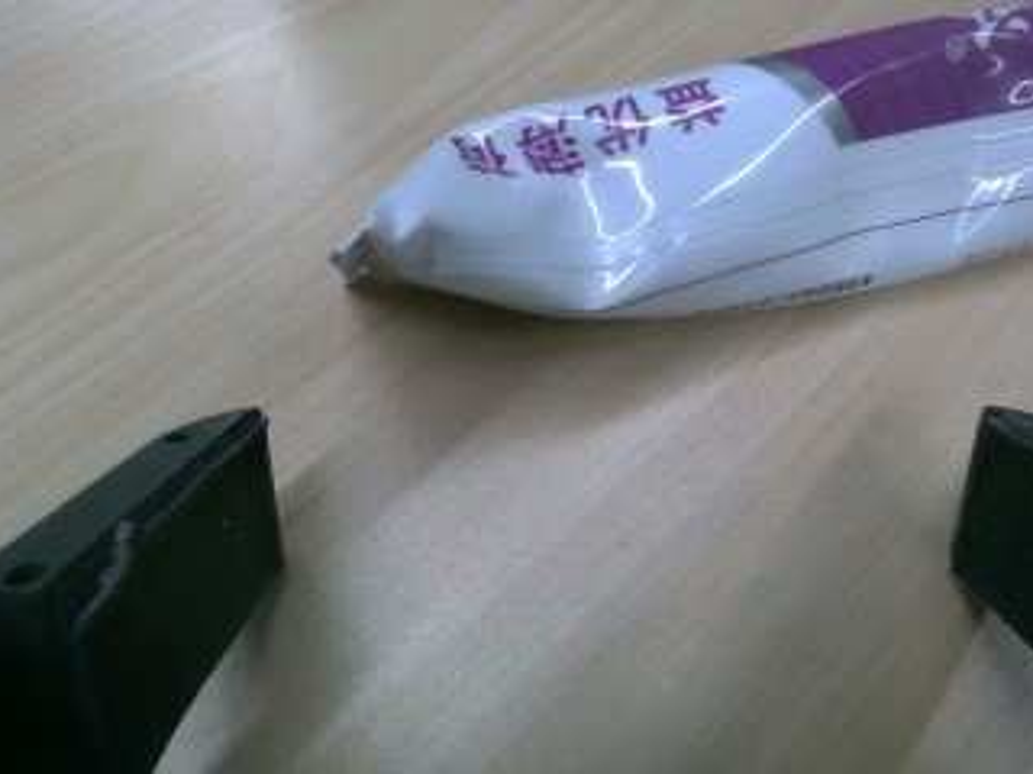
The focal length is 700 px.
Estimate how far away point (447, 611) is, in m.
0.095
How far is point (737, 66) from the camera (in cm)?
9.7
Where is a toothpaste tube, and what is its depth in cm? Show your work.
Location: (811, 178)
Endpoints: (764, 57), (817, 297)
Apparent span = sqrt((817 - 764)^2 + (297 - 57)^2) = 246 px
Physical span ≈ 3.5 cm
Depth = focal length * physical span / apparent span = 700 * 3.5 / 246 = 10.0 cm
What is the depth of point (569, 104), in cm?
9.5
